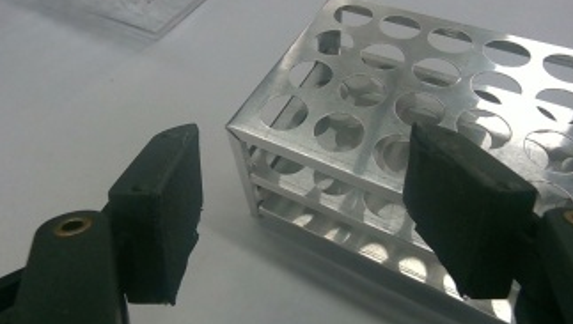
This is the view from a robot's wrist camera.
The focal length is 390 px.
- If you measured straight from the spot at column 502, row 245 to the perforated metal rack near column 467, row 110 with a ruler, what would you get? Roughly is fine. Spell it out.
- eight centimetres
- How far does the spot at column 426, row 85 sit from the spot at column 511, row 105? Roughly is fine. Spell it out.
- three centimetres
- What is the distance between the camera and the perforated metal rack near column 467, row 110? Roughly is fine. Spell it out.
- fifteen centimetres
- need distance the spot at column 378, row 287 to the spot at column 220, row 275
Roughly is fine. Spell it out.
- eight centimetres
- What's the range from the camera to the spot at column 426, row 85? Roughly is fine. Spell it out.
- fifteen centimetres
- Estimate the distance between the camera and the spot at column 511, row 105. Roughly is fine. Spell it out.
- fifteen centimetres
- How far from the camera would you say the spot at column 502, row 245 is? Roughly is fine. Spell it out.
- eight centimetres
